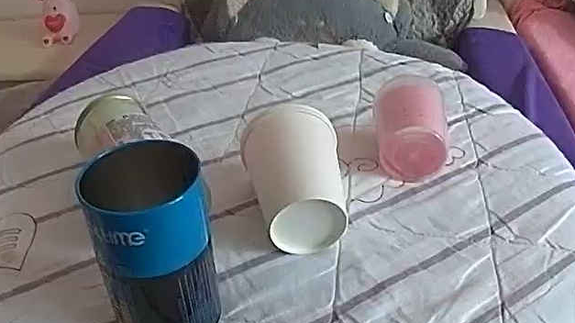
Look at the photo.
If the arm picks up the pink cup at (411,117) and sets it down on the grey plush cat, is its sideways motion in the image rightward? no
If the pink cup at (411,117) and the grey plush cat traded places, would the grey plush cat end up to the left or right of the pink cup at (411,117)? right
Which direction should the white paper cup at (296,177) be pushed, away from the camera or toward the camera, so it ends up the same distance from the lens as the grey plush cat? away from the camera
